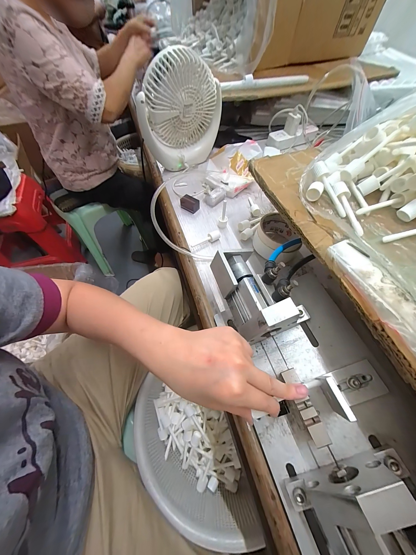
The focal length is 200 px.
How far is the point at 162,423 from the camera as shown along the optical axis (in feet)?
1.41

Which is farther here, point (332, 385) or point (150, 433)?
point (150, 433)

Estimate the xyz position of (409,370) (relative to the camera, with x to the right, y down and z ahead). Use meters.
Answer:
(0.159, 0.073, 0.159)

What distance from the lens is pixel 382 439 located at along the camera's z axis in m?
0.20

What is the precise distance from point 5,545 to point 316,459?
264 mm

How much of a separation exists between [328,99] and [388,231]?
0.64 metres

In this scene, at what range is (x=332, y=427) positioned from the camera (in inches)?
8.60

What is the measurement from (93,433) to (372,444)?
1.237ft

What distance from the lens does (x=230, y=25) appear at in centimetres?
63.5

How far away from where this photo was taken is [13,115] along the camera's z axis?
1343 mm

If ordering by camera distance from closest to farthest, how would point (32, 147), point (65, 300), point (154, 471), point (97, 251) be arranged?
1. point (65, 300)
2. point (154, 471)
3. point (97, 251)
4. point (32, 147)

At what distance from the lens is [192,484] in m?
0.40

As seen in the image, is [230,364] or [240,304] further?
[240,304]

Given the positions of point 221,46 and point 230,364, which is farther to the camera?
point 221,46

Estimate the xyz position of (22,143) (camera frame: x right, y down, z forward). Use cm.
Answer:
(-108.3, -78.4, 117.4)

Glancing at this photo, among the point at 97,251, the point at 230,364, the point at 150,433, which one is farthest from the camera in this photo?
the point at 97,251

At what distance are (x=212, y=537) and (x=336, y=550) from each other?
263mm

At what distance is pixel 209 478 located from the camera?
414mm

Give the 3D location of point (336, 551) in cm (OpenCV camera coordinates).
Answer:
(10.4, 22.0, 16.2)

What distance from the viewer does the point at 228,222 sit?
0.45m

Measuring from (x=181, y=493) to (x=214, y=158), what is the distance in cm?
70.5

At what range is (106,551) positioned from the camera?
26.2cm

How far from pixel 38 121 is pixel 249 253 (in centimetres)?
79.0
